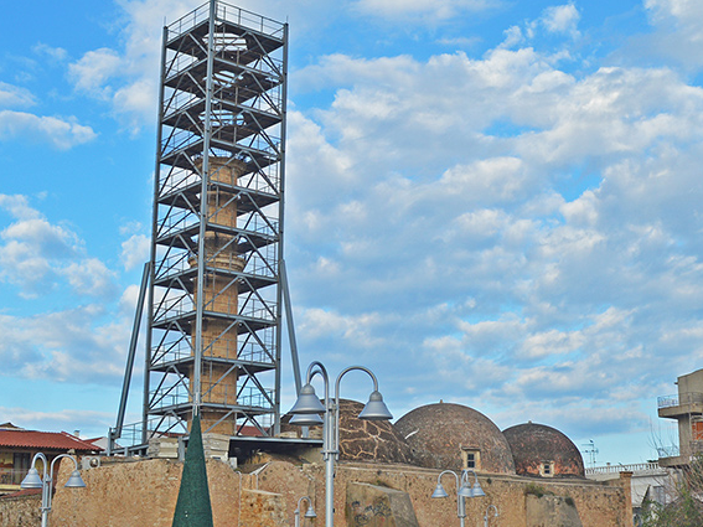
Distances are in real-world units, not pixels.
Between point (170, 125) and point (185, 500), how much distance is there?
3106 centimetres

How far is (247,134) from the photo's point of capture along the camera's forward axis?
5363 centimetres

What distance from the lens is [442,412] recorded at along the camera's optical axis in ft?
161

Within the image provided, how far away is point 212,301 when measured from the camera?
49.7 metres

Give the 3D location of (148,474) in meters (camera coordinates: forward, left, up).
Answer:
(34.36, 6.41, -6.73)

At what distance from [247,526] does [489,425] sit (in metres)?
18.2

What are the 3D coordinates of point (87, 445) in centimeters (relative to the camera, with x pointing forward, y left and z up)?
(5297, 1275, -891)

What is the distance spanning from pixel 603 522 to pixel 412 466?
12.2 meters

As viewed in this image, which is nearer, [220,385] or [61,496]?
[61,496]

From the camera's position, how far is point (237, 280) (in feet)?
164

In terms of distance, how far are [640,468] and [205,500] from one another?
1596 inches

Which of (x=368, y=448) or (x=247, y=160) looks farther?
(x=247, y=160)

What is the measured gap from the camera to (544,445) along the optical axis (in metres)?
52.8

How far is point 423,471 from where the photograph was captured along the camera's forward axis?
42.5 meters

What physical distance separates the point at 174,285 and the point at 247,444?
8.93 metres

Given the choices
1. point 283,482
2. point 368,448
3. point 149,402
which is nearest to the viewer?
point 283,482

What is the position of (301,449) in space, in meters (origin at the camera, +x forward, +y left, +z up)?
(48.32, 2.22, -8.48)

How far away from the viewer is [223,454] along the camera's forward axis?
39676 mm

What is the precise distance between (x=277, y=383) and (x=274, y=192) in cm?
928

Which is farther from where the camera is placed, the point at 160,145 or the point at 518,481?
the point at 160,145

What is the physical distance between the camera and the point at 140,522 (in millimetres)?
34058

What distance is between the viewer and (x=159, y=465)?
34.2 meters

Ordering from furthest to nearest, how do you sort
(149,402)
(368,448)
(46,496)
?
(149,402) → (368,448) → (46,496)
